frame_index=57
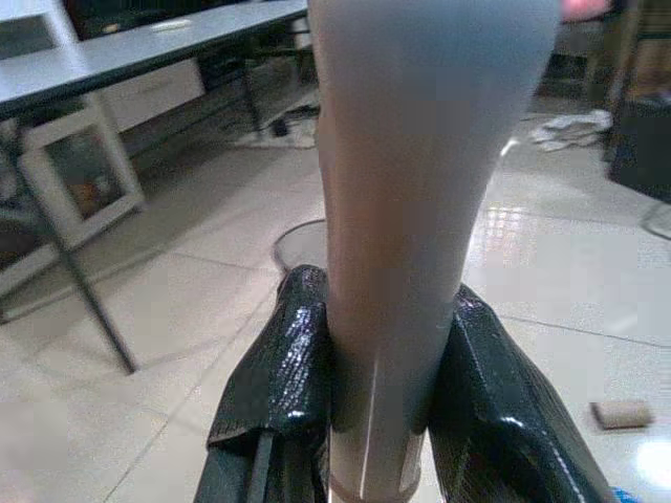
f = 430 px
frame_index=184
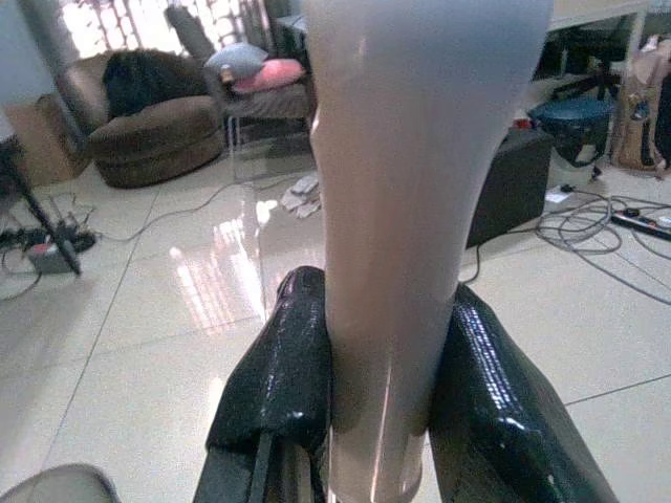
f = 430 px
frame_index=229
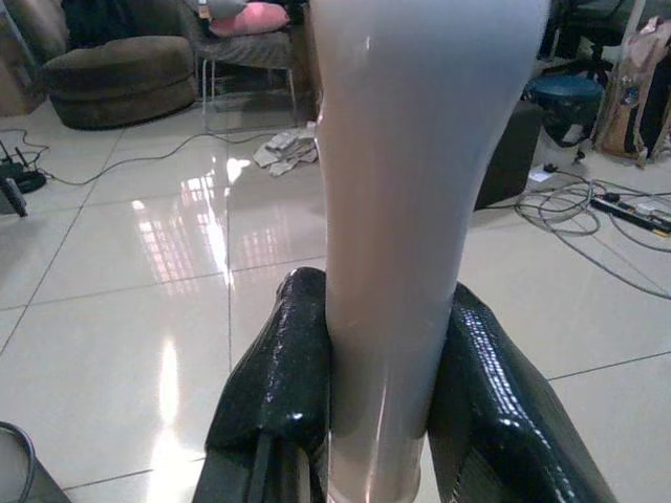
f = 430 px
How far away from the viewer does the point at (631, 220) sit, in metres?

1.216

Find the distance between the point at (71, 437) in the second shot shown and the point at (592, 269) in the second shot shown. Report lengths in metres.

1.355

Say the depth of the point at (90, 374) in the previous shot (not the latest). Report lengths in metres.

1.124

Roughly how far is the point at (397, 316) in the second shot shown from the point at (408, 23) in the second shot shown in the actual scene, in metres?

0.045

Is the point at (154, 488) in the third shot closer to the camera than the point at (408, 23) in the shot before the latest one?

no

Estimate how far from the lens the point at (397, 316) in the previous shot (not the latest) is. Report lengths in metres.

0.062

